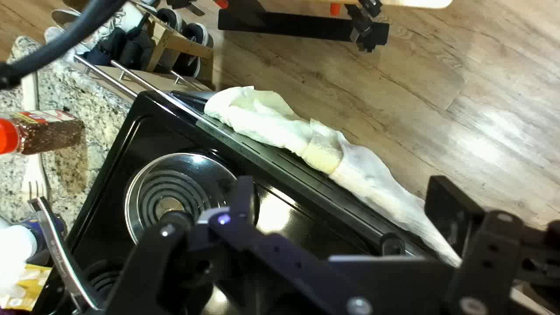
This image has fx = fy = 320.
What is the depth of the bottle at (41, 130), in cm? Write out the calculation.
Physical size ≈ 7.0 cm
Opposite edges: (40, 110), (42, 151)
Apparent size = √((42 - 40)² + (151 - 110)²) = 41 px
Distance = focal length · physical size / apparent size = 320 · 7.0 / 41 = 54.6 cm
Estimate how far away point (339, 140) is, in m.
0.589
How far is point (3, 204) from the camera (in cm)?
64.0
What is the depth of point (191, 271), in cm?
11.2
